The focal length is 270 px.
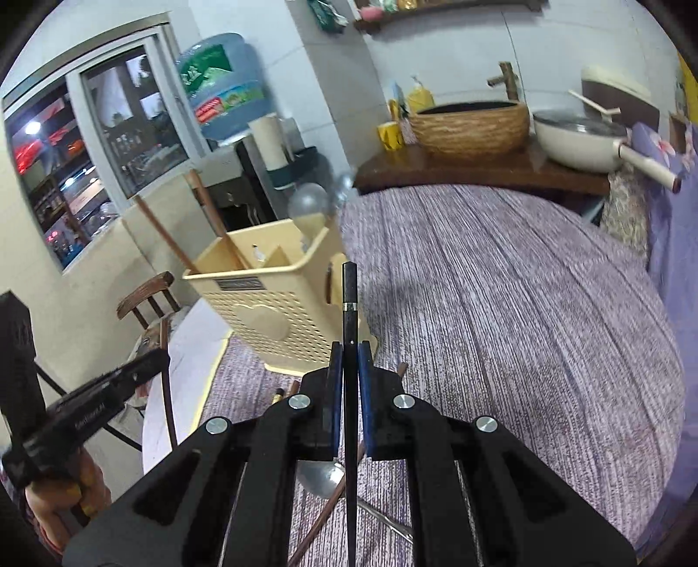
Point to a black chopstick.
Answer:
[349,296]

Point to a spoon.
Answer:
(323, 477)

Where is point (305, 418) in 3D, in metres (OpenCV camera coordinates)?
(-0.014, 0.041, 0.073)

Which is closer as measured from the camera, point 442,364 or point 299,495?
point 299,495

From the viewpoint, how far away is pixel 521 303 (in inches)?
10.15

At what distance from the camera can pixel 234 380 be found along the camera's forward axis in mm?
303

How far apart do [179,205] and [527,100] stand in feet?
4.469

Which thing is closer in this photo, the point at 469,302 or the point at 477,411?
the point at 477,411

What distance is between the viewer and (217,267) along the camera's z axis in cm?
25.1

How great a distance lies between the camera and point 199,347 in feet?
1.232

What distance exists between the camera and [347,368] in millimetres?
109

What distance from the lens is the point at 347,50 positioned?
2.373ft

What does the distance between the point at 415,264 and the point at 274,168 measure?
0.568 metres

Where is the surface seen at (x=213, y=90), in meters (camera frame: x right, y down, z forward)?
(-0.425, -0.595, 0.598)

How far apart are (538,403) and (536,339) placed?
0.070 m

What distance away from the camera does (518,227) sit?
35.7 centimetres

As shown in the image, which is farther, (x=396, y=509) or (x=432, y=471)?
(x=396, y=509)

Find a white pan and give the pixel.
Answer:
(579,140)

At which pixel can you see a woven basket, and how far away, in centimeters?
[470, 127], 53.1 centimeters

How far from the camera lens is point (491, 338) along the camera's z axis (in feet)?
0.796

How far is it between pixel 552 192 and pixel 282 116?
89.6cm
